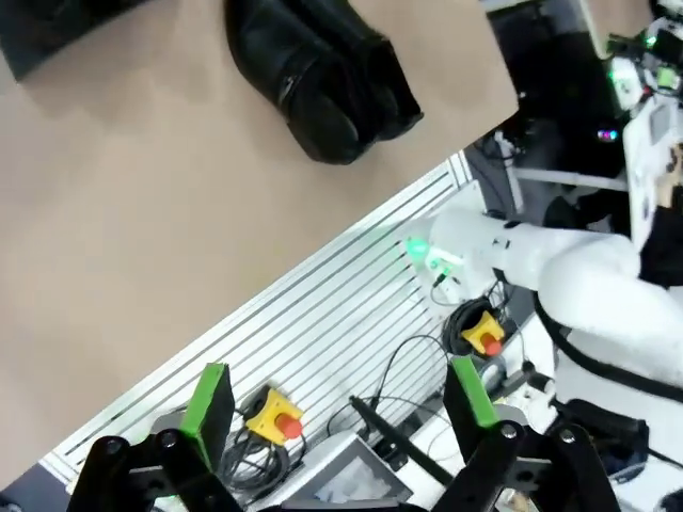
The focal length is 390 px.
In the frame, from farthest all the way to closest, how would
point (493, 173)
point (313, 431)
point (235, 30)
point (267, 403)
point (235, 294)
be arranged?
1. point (493, 173)
2. point (313, 431)
3. point (267, 403)
4. point (235, 294)
5. point (235, 30)

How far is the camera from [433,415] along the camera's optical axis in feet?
2.866

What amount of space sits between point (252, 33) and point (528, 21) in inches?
89.25

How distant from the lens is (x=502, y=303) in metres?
0.938

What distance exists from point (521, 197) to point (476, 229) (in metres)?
1.640

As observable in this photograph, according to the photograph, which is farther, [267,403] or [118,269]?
[267,403]

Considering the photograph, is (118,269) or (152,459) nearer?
(152,459)

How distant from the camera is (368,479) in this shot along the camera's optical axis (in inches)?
30.61

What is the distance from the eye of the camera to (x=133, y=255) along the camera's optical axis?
0.404 meters

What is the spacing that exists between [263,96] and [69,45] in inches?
9.93

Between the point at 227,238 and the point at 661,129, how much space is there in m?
2.202

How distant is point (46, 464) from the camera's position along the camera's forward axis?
485 mm

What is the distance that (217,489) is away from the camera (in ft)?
0.251

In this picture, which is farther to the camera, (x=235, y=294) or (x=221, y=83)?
(x=235, y=294)

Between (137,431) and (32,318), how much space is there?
1.035 feet

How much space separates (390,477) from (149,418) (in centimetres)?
55.1

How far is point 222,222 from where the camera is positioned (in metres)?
0.450

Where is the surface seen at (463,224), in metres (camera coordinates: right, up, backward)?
(0.239, 0.073, -0.727)

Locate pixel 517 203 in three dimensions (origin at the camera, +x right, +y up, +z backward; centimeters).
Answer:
(102.2, 34.1, -207.2)

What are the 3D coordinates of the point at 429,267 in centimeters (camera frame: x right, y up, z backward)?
(18.1, -1.1, -77.8)

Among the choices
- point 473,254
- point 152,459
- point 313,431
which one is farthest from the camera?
point 313,431

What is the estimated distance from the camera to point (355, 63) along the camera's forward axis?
38.8 centimetres

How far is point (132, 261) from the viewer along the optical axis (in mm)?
404
